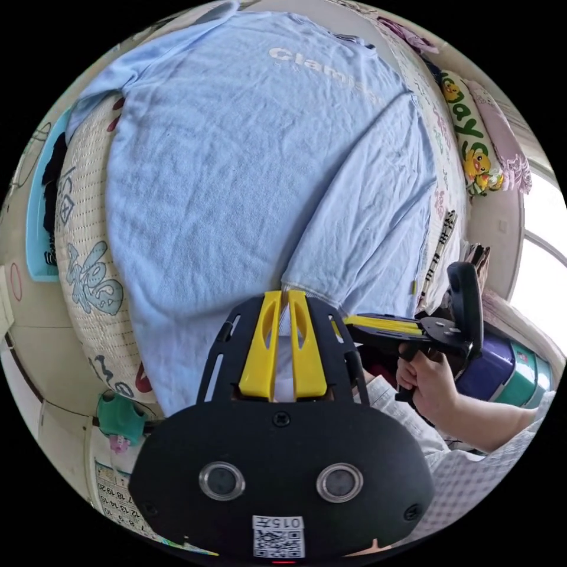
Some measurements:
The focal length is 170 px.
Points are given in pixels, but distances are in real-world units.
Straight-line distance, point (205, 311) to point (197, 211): 3.5 inches.
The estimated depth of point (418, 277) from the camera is 14.2 inches.
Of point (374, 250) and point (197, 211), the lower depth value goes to point (197, 211).
